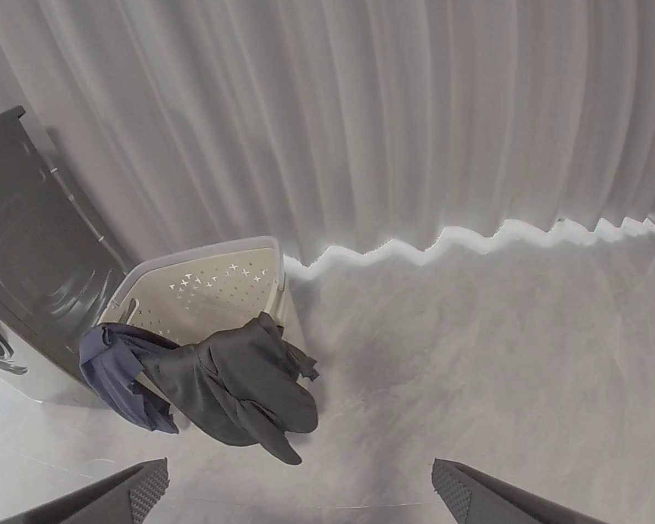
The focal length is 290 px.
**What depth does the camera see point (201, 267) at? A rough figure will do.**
59 centimeters.

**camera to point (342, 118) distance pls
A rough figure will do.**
72 centimeters.

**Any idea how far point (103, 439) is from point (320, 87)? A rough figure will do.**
116 centimeters.

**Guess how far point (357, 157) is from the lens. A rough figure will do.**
79 centimeters.

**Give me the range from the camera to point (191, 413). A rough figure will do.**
42 centimeters.

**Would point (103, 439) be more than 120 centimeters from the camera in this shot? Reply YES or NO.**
NO.

